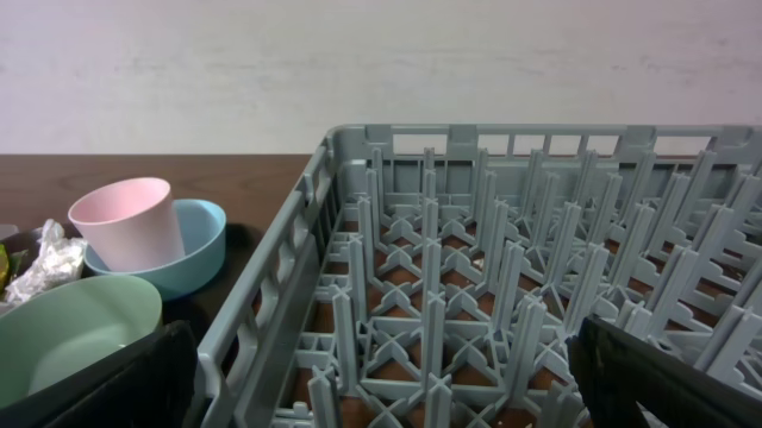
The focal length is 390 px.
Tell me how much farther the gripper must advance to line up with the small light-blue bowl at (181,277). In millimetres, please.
207

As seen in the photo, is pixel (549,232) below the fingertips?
no

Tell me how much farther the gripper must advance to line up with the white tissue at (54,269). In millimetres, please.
224

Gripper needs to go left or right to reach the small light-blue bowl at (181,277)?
left

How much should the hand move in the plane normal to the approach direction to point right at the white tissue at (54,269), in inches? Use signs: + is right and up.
(-11.8, -4.8)

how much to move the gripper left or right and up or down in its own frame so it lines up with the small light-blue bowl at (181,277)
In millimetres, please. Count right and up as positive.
(-171, -119)

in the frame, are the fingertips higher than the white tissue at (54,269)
no

